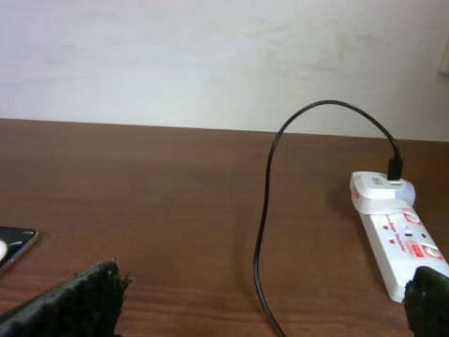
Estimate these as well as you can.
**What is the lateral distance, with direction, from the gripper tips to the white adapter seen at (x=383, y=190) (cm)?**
Right 13.2 centimetres.

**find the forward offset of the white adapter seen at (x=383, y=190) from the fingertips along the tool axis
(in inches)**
9.3 inches.

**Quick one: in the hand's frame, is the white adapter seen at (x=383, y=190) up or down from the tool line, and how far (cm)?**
Down 9.8 centimetres.

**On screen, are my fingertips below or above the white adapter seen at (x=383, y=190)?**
Below.

